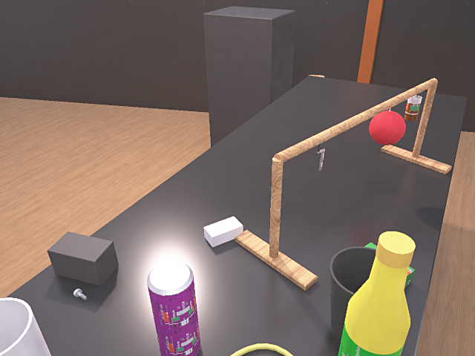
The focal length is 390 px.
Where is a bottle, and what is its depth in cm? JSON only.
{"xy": [381, 302], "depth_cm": 35.9}
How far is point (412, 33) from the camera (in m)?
2.39
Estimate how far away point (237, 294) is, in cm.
59.1
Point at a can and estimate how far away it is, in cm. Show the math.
Pixel: (174, 308)
Opposite edges: (152, 311), (196, 307)
Apparent size = sqrt((196 - 152)^2 + (311 - 307)^2) = 44 px
Real size ≈ 5.0 cm
Depth = focal length * real size / apparent size = 390 * 5.0 / 44 = 44.3 cm
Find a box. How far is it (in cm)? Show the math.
Pixel: (83, 258)
Opposite edges: (49, 249), (116, 266)
Apparent size = sqrt((116 - 49)^2 + (266 - 249)^2) = 69 px
Real size ≈ 10.6 cm
Depth = focal length * real size / apparent size = 390 * 10.6 / 69 = 59.9 cm
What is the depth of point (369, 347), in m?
0.38
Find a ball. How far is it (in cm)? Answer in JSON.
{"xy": [387, 127], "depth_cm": 72.8}
